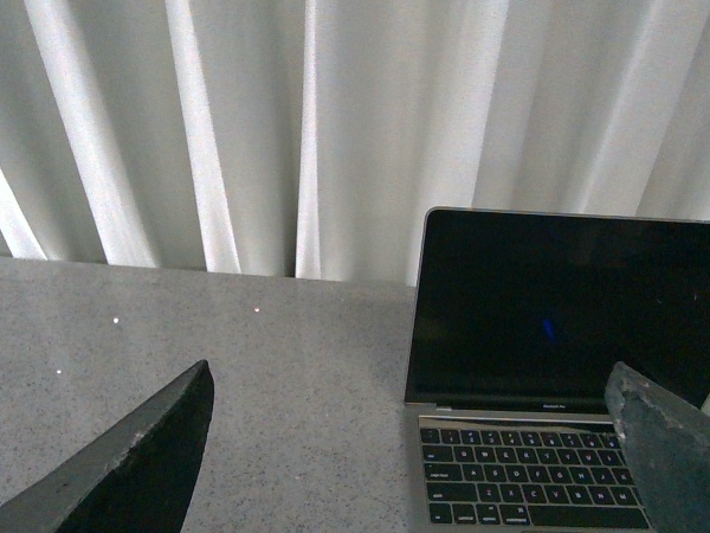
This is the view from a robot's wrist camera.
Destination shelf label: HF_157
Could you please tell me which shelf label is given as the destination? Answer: The destination shelf label is HF_157.
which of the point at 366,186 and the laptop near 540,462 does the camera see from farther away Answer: Farther: the point at 366,186
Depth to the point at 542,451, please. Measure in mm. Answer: Somewhere near 416 millimeters.
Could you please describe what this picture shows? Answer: An open laptop with a blank screen sits on a speckled surface in front of a pale curtain, with the dark tips of a gripper at the lower edges of the view.
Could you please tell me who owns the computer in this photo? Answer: Sorry, the photo can't show that.
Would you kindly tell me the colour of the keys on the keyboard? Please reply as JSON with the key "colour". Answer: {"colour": "black"}
